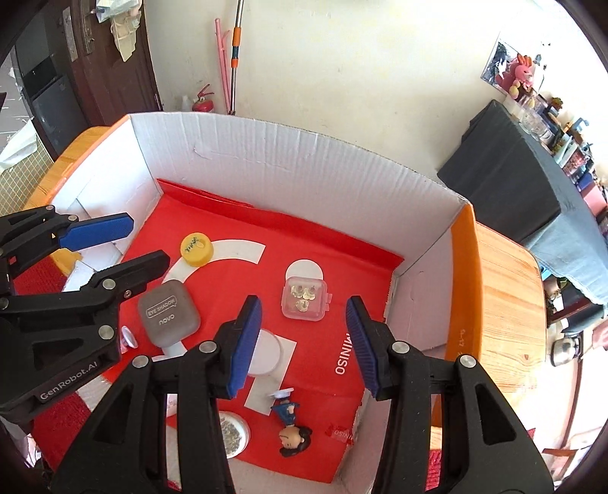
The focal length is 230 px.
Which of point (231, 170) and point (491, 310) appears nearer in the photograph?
point (231, 170)

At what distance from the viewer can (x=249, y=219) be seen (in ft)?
0.744

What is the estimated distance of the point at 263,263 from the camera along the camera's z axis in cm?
21.4

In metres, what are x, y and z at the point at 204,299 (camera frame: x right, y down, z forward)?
(-0.088, 0.051, 0.195)

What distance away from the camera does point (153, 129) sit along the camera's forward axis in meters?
0.168

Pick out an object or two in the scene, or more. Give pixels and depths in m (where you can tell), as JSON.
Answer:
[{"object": "grey eye-shadow case", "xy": [169, 315], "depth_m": 0.169}, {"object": "clear small case", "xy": [306, 298]}, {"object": "blue-suited figurine", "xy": [291, 426], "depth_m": 0.143}]

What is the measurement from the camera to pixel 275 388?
0.539 ft

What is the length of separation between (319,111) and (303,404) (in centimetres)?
121.5

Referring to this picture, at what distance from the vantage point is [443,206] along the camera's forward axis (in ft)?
0.459

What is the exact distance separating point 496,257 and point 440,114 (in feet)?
3.015

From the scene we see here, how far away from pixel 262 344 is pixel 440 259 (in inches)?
6.05

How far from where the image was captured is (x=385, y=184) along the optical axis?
14.5 cm

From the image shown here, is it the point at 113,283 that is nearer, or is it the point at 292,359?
the point at 113,283

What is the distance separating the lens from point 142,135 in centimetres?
17.5

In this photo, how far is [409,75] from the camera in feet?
2.421

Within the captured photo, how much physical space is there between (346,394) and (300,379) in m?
0.043

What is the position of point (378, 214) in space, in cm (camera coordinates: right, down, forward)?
(5.8, -2.2, 17.0)

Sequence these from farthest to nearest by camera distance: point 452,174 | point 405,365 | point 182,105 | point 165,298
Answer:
point 182,105, point 452,174, point 165,298, point 405,365
